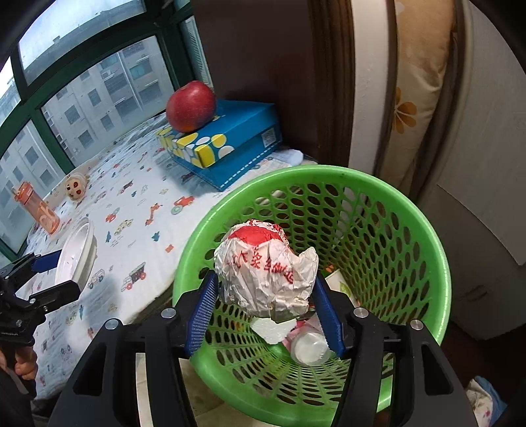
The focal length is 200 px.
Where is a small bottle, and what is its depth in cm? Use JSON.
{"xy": [308, 348], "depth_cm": 27.7}
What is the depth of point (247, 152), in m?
0.316
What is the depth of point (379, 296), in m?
0.257
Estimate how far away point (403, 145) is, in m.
0.429
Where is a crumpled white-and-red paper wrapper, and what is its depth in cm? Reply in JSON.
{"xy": [263, 262], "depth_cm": 9.2}
